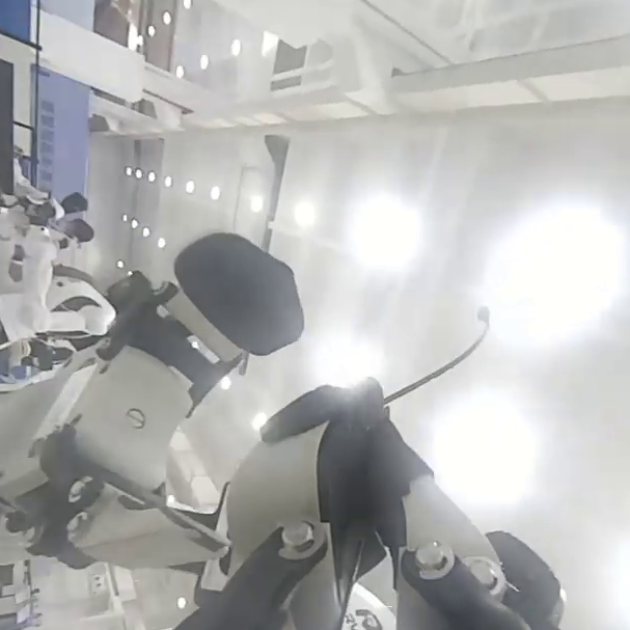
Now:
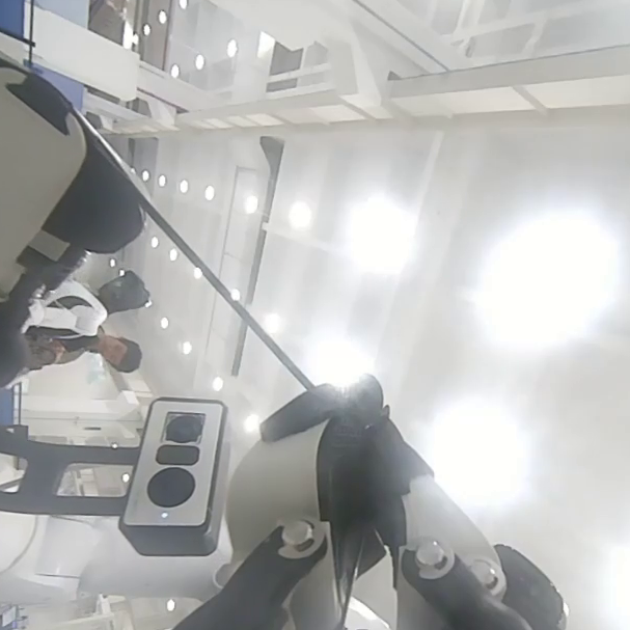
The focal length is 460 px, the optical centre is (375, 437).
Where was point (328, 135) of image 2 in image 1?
[332, 133]
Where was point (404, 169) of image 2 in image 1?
[408, 166]
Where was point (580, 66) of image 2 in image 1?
[585, 59]
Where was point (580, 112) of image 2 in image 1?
[586, 105]
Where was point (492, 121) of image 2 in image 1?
[497, 116]
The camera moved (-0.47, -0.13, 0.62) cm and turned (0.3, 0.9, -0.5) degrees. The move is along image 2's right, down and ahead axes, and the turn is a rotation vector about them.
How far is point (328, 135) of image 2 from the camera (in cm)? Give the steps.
Match in image 1: (332, 133)
Lens distortion: small
Corrected for the turn = (332, 133) rotated by (-0.3, -0.9, 0.5) degrees = (328, 136)
Parallax in y = 136 - 135 = 1 px, too small to triangulate
Depth by eye ≈ 430.5 cm
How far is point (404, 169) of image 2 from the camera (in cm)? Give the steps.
Match in image 1: (408, 166)
Lens distortion: small
Corrected for the turn = (408, 166) rotated by (-0.3, -0.9, 0.5) degrees = (403, 170)
Parallax in x = 403 - 404 = -1 px, too small to triangulate
Depth by eye ≈ 360.7 cm
